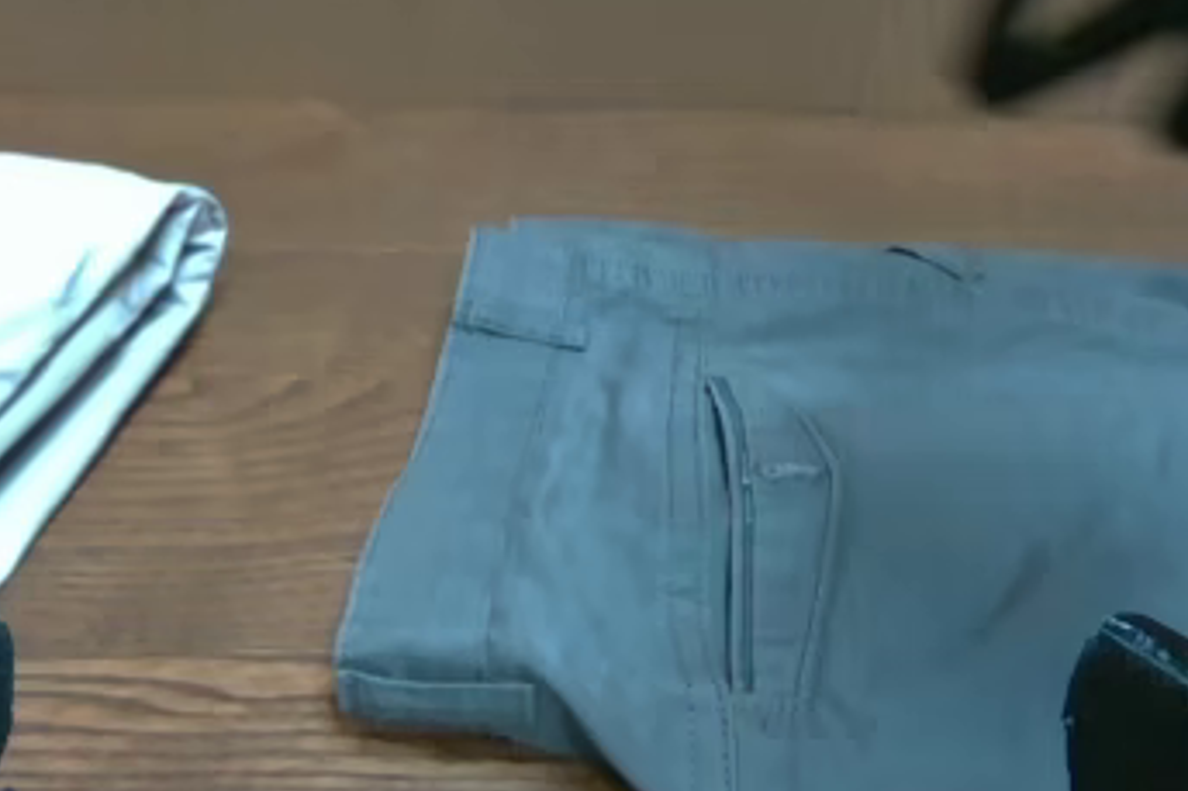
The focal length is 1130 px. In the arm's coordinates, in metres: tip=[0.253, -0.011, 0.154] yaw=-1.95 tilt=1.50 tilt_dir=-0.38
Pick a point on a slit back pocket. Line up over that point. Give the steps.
Slit back pocket: at (754, 568)
Going straight down, the gripper lands: below the image
Gap right in the image ~ 0.064 m
Gap up in the image ~ 0.151 m
Image right, in the arm's axes = (cos(yaw), sin(yaw)) = (cos(-1.95), sin(-1.95)) = (-0.370, -0.929)
Image up, in the arm's axes = (-sin(yaw), cos(yaw)) = (0.929, -0.370)
Move = gap right * image right + gap up * image up = 0.064 * (-0.370, -0.929) + 0.151 * (0.929, -0.370) = (0.117, -0.115) m
New position = tip + move = (0.253, -0.011) + (0.117, -0.115) = (0.370, -0.126) m
Distance to move = sqrt(0.117**2 + (-0.115)**2) = 0.164 m
Lined up before moving (within 0.02 m)? 0.164 >= 0.02, so no
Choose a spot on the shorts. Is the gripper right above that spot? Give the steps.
Shorts: at (999, 537)
Going straight down, the gripper lands: below the image
Gap right in the image ~ 0.138 m
Gap up in the image ~ 0.172 m
Image right, in the arm's axes = (cos(yaw), sin(yaw)) = (cos(-1.95), sin(-1.95)) = (-0.370, -0.929)
Image up, in the arm's axes = (-sin(yaw), cos(yaw)) = (0.929, -0.370)
Move = gap right * image right + gap up * image up = 0.138 * (-0.370, -0.929) + 0.172 * (0.929, -0.370) = (0.109, -0.192) m
New position = tip + move = (0.253, -0.011) + (0.109, -0.192) = (0.362, -0.203) m
Distance to move = sqrt(0.109**2 + (-0.192)**2) = 0.221 m
Lined up (within 0.02 m)? 0.221 >= 0.02, so no
